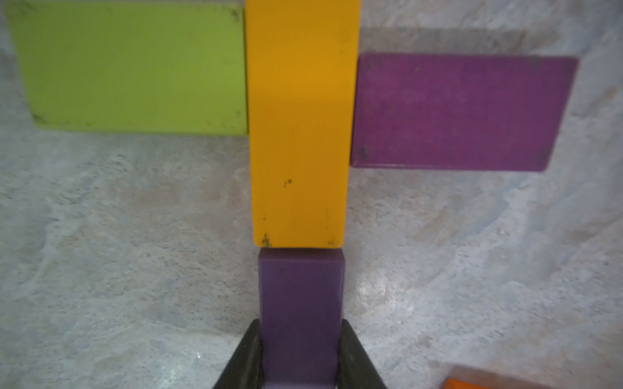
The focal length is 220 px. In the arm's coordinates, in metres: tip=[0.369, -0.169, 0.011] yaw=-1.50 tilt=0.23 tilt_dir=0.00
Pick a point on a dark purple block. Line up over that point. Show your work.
Dark purple block: pixel (299, 296)
Where the gripper would land: (303, 327)
Gap right in the picture ≈ -0.001 m
Gap up in the picture ≈ 0.026 m
Picture right, in the arm's axes = (cos(yaw), sin(yaw)) = (cos(-1.50), sin(-1.50)) = (0.071, -0.997)
Picture up, in the arm's axes = (-sin(yaw), cos(yaw)) = (0.997, 0.071)
Move = gap right × picture right + gap up × picture up = -0.001 × (0.071, -0.997) + 0.026 × (0.997, 0.071) = (0.026, 0.003) m
Target = tip + move = (0.369, -0.169) + (0.026, 0.003) = (0.395, -0.166) m
Distance to move = √(0.026² + 0.003²) = 0.026 m
Lined up to begin with (within 0.02 m)? 0.026 ≥ 0.02, so no
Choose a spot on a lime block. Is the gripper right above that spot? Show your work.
Lime block: pixel (135, 67)
Where the gripper would land: (303, 327)
Gap right in the picture ≈ -0.045 m
Gap up in the picture ≈ 0.091 m
Picture right, in the arm's axes = (cos(yaw), sin(yaw)) = (cos(-1.50), sin(-1.50)) = (0.071, -0.997)
Picture up, in the arm's axes = (-sin(yaw), cos(yaw)) = (0.997, 0.071)
Move = gap right × picture right + gap up × picture up = -0.045 × (0.071, -0.997) + 0.091 × (0.997, 0.071) = (0.088, 0.051) m
Target = tip + move = (0.369, -0.169) + (0.088, 0.051) = (0.457, -0.118) m
Distance to move = √(0.088² + 0.051²) = 0.102 m
Lined up (within 0.02 m)? 0.102 ≥ 0.02, so no
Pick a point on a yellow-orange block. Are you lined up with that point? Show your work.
Yellow-orange block: pixel (298, 128)
Where the gripper would land: (303, 327)
Gap right in the picture ≈ -0.002 m
Gap up in the picture ≈ 0.076 m
Picture right, in the arm's axes = (cos(yaw), sin(yaw)) = (cos(-1.50), sin(-1.50)) = (0.071, -0.997)
Picture up, in the arm's axes = (-sin(yaw), cos(yaw)) = (0.997, 0.071)
Move = gap right × picture right + gap up × picture up = -0.002 × (0.071, -0.997) + 0.076 × (0.997, 0.071) = (0.076, 0.007) m
Target = tip + move = (0.369, -0.169) + (0.076, 0.007) = (0.445, -0.162) m
Distance to move = √(0.076² + 0.007²) = 0.076 m
Lined up (within 0.02 m)? 0.076 ≥ 0.02, so no
